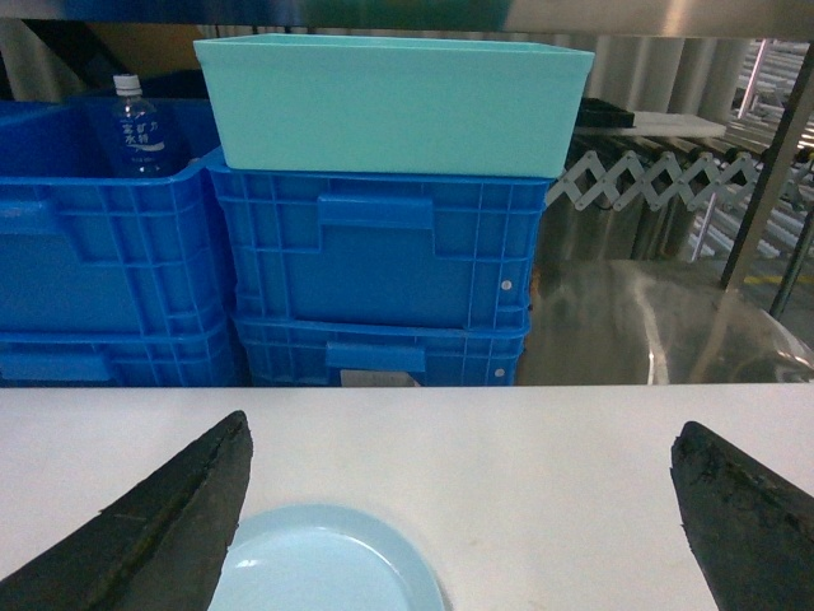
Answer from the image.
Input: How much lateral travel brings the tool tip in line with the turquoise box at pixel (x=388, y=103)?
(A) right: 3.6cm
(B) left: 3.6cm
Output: B
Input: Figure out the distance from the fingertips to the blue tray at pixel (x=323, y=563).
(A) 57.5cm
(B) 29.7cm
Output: B
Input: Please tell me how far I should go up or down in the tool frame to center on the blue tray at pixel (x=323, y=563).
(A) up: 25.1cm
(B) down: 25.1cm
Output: B
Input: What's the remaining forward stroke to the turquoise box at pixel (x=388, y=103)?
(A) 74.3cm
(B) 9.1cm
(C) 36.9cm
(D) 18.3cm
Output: C
